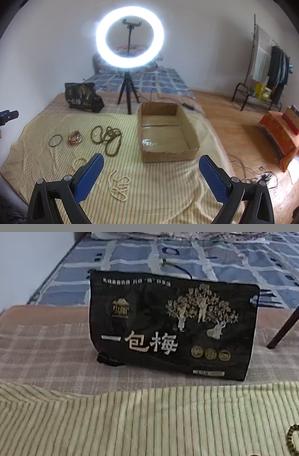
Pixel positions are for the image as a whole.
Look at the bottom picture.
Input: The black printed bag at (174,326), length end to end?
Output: about 23.5 centimeters
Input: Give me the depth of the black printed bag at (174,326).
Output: about 45.9 centimeters
